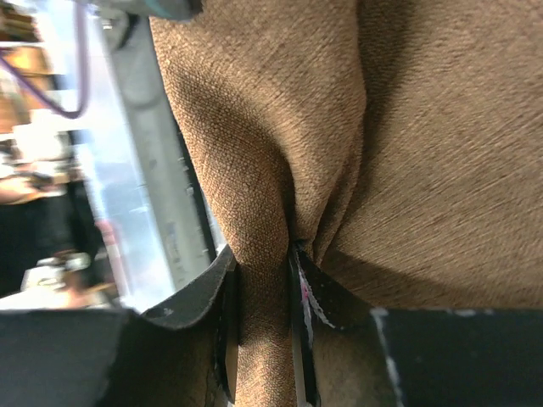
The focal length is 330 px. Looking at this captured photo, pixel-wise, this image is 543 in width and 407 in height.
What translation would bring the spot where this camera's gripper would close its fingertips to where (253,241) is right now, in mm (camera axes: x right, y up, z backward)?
(-4, 8, 38)

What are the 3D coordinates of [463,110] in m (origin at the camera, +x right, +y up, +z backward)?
(0.049, 0.024, -0.083)

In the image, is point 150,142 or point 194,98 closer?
point 194,98

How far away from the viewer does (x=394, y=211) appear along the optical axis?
105mm

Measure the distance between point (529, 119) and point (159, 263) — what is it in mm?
364

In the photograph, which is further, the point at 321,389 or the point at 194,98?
the point at 194,98

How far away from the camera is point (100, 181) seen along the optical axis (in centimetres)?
55.6

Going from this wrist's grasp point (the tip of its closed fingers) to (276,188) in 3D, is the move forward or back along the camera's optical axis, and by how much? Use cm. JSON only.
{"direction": "back", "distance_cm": 4.0}

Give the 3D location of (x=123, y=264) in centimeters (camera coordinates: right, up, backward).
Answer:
(-25.6, -10.4, -57.7)

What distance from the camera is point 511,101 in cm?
7.5

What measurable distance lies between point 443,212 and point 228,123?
67mm

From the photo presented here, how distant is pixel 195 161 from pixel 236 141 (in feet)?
0.053

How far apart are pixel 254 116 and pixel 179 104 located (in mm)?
22

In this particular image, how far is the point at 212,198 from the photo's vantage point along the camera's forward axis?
0.109 m

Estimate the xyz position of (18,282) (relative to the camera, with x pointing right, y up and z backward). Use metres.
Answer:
(-0.692, -0.215, -0.901)

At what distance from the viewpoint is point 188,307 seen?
80 millimetres

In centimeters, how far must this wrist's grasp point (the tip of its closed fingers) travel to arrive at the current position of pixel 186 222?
14.3

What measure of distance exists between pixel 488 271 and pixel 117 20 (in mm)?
299

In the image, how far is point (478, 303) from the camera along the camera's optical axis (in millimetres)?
93

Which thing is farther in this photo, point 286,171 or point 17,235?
point 17,235

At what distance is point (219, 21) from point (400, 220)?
0.252 feet

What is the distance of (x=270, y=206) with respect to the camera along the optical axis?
108 millimetres

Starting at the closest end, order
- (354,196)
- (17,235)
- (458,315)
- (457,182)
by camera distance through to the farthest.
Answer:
(458,315), (457,182), (354,196), (17,235)

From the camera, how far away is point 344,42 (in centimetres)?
8.2

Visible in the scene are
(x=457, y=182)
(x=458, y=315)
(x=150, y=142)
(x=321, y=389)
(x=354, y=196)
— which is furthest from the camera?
(x=150, y=142)

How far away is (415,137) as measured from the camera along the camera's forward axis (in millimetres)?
94

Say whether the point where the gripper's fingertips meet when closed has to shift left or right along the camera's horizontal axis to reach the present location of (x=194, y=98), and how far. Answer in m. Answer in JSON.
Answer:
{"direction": "left", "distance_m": 0.020}
